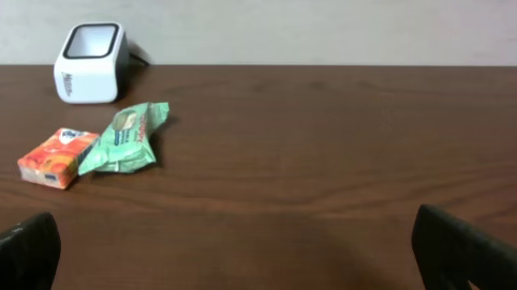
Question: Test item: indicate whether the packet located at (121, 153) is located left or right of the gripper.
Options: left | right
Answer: left

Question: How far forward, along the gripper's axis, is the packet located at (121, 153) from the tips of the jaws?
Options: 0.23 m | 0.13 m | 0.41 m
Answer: 0.23 m

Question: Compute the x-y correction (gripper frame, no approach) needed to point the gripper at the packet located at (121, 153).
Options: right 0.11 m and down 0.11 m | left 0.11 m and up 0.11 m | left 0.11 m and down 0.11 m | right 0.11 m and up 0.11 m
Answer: left 0.11 m and down 0.11 m

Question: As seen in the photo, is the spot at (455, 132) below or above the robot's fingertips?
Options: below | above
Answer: above

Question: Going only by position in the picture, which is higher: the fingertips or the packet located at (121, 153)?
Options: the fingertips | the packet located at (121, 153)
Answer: the packet located at (121, 153)

